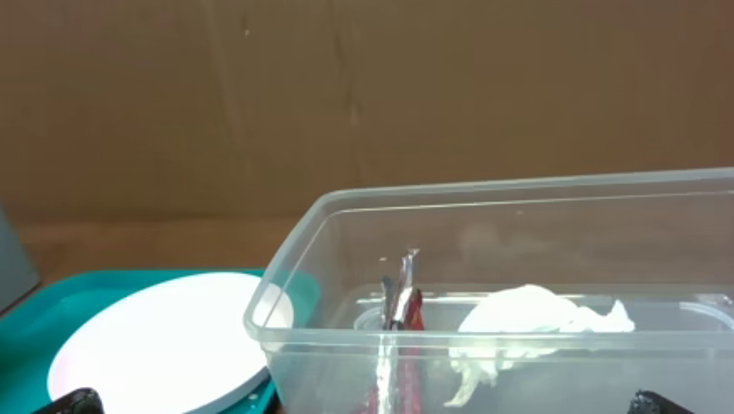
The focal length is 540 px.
Prompt: what's the gap in depth from the spot at 456,406 to the spot at 282,212
Report lengths in millimetres. Format: JSON
Response: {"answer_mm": 405}

Prompt: what's the gap in depth from the spot at 234,60 to the spot at 24,224
Report lengths in millimetres. Format: JSON
Response: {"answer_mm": 173}

Prompt: what's the gap in depth from the spot at 688,29 to the spot at 216,196
Report lengths in millimetres. Format: JSON
Response: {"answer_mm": 186}

